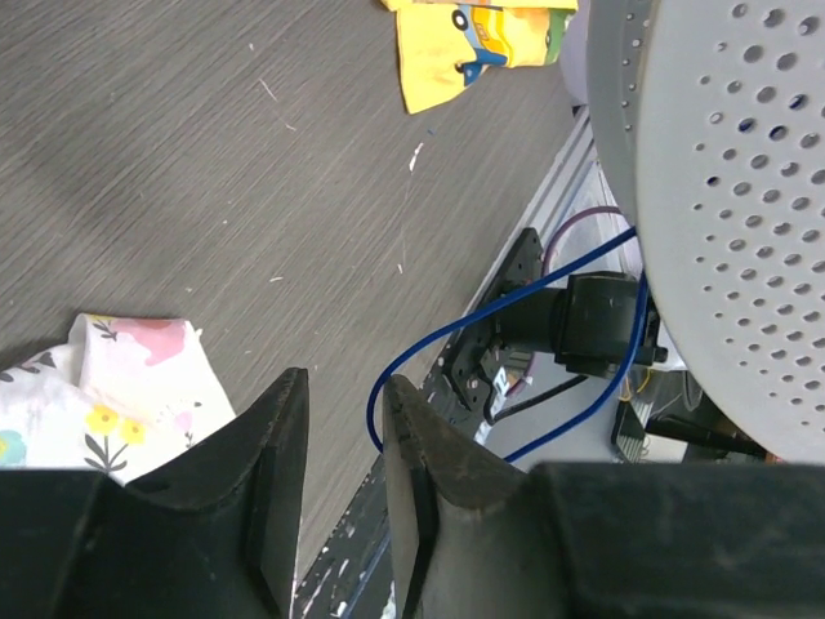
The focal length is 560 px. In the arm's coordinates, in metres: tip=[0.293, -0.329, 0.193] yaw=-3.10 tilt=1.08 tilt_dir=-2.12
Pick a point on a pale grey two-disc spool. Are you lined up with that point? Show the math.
Pale grey two-disc spool: at (767, 106)
Where the gripper would land if it went straight down: (104, 338)
Gap right in the picture ~ -0.007 m, after correcting for the viewing angle (in raw pixels, the point is right of the landing spot)
Gap up in the picture ~ 0.051 m
Picture right, in the arm's axes = (cos(yaw), sin(yaw)) = (cos(-3.10), sin(-3.10)) = (-0.999, -0.042)
Picture up, in the arm's axes = (-sin(yaw), cos(yaw)) = (0.042, -0.999)
Move = gap right * picture right + gap up * picture up = -0.007 * (-0.999, -0.042) + 0.051 * (0.042, -0.999) = (0.009, -0.051) m
Target = tip + move = (0.293, -0.329) + (0.009, -0.051) = (0.302, -0.380) m
Length of the move = sqrt(0.009**2 + (-0.051)**2) = 0.052 m
Lined up (within 0.02 m)? 0.052 >= 0.02, so no
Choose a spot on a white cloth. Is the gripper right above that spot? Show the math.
White cloth: at (111, 402)
Where the gripper would land if it went straight down: (104, 338)
Gap right in the picture ~ -0.002 m
Gap up in the picture ~ -0.028 m
Picture right, in the arm's axes = (cos(yaw), sin(yaw)) = (cos(-3.10), sin(-3.10)) = (-0.999, -0.042)
Picture up, in the arm's axes = (-sin(yaw), cos(yaw)) = (0.042, -0.999)
Move = gap right * picture right + gap up * picture up = -0.002 * (-0.999, -0.042) + (-0.028) * (0.042, -0.999) = (0.001, 0.028) m
Target = tip + move = (0.293, -0.329) + (0.001, 0.028) = (0.294, -0.301) m
Length of the move = sqrt(0.001**2 + 0.028**2) = 0.028 m
Lined up (within 0.02 m)? 0.028 >= 0.02, so no
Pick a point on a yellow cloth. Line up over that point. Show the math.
Yellow cloth: at (459, 39)
Where the gripper would land if it went straight down: (104, 338)
Gap right in the picture ~ 0.293 m
Gap up in the picture ~ 0.225 m
Picture right, in the arm's axes = (cos(yaw), sin(yaw)) = (cos(-3.10), sin(-3.10)) = (-0.999, -0.042)
Picture up, in the arm's axes = (-sin(yaw), cos(yaw)) = (0.042, -0.999)
Move = gap right * picture right + gap up * picture up = 0.293 * (-0.999, -0.042) + 0.225 * (0.042, -0.999) = (-0.283, -0.237) m
Target = tip + move = (0.293, -0.329) + (-0.283, -0.237) = (0.010, -0.566) m
Length of the move = sqrt((-0.283)**2 + (-0.237)**2) = 0.369 m
Lined up already (within 0.02 m)? 0.369 >= 0.02, so no
